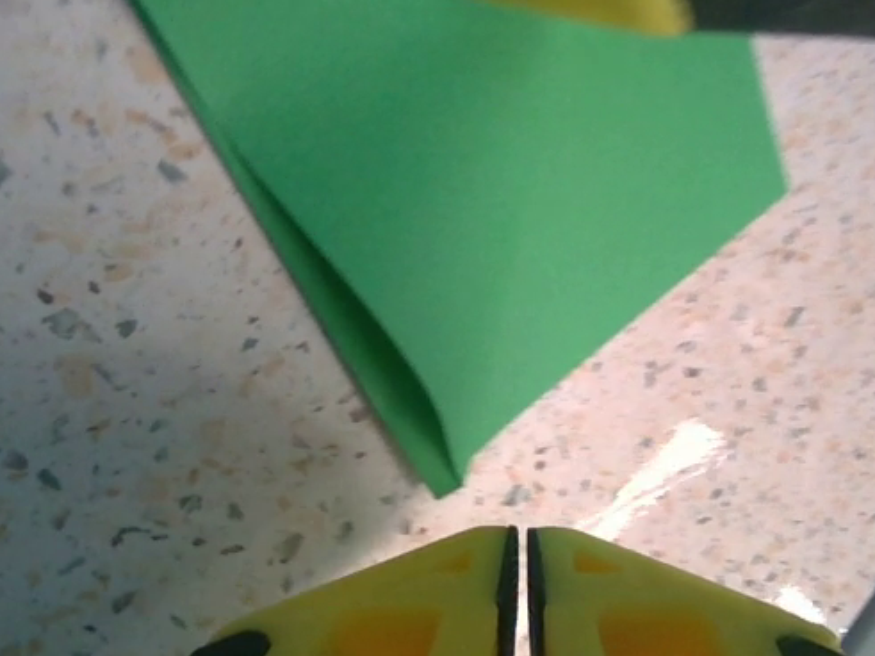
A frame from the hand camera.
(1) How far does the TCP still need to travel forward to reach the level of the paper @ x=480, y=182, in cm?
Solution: 3.5
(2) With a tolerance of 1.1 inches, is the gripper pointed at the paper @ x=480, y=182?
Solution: no
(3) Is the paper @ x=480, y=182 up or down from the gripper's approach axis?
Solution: up
